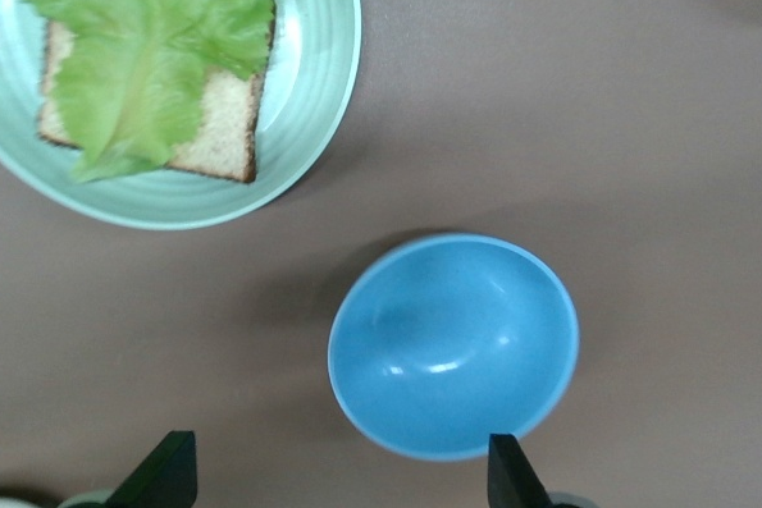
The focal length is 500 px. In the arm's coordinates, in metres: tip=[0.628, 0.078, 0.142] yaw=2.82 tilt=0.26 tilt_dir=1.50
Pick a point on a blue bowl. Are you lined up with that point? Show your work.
Blue bowl: at (455, 338)
Going straight down, the gripper lands at: (342, 318)
Error right in the image ≈ 0.068 m
Error up in the image ≈ -0.036 m
Image right, in the arm's axes = (cos(yaw), sin(yaw)) = (cos(2.82), sin(2.82)) = (-0.949, 0.316)
Image up, in the arm's axes = (-sin(yaw), cos(yaw)) = (-0.316, -0.949)
Move = error right × image right + error up × image up = 0.068 × (-0.949, 0.316) + (-0.036) × (-0.316, -0.949) = (-0.053, 0.056) m
New position = tip + move = (0.628, 0.078) + (-0.053, 0.056) = (0.575, 0.134) m
Length of the move = √((-0.053)² + 0.056²) = 0.077 m
Lined up (within 0.02 m)? 0.077 ≥ 0.02, so no
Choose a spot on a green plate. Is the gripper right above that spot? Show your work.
Green plate: at (315, 53)
Going straight down, the gripper lands at: (342, 318)
Error right in the image ≈ -0.008 m
Error up in the image ≈ 0.128 m
Image right, in the arm's axes = (cos(yaw), sin(yaw)) = (cos(2.82), sin(2.82)) = (-0.949, 0.316)
Image up, in the arm's axes = (-sin(yaw), cos(yaw)) = (-0.316, -0.949)
Move = error right × image right + error up × image up = -0.008 × (-0.949, 0.316) + 0.128 × (-0.316, -0.949) = (-0.033, -0.124) m
New position = tip + move = (0.628, 0.078) + (-0.033, -0.124) = (0.595, -0.046) m
Length of the move = √((-0.033)² + (-0.124)²) = 0.128 m
Lined up (within 0.02 m)? 0.128 ≥ 0.02, so no
